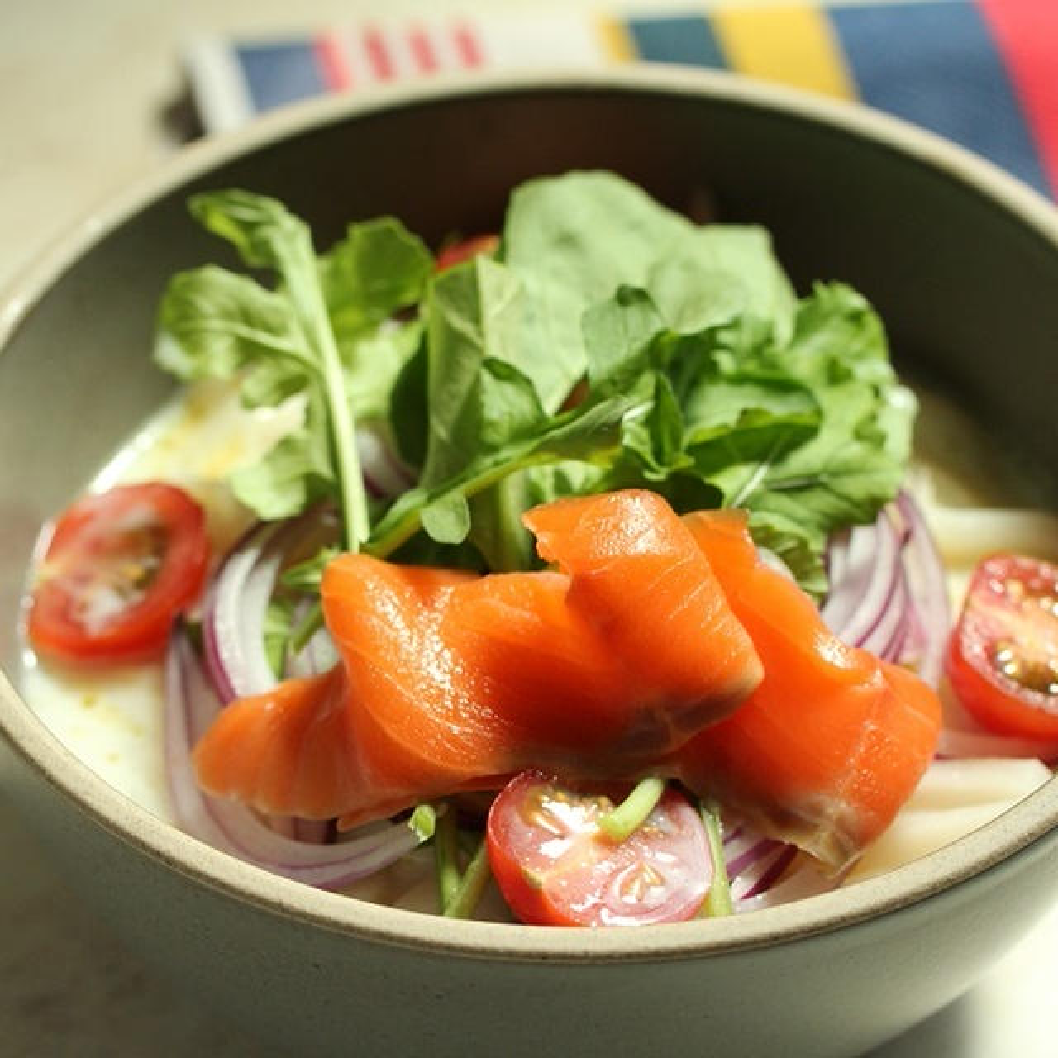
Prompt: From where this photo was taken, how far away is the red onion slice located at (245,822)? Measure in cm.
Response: 39.8 centimetres

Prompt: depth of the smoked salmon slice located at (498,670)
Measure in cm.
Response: 37.5 centimetres

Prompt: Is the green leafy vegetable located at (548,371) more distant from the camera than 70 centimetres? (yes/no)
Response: No

